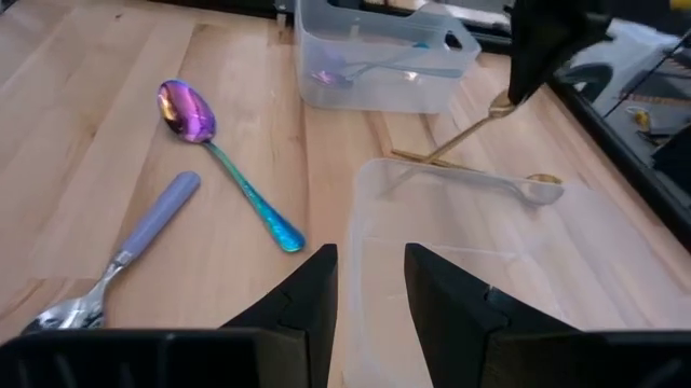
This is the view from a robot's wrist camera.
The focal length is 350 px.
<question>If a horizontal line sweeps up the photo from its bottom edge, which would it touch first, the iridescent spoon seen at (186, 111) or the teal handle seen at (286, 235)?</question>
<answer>the teal handle</answer>
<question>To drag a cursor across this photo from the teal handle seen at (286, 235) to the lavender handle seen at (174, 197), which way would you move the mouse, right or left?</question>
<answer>left</answer>
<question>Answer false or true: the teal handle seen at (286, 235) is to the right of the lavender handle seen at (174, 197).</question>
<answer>true</answer>
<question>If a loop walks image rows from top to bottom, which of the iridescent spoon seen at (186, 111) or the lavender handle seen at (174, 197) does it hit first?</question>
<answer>the iridescent spoon</answer>
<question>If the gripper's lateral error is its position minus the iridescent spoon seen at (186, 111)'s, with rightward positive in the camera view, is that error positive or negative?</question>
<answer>positive</answer>
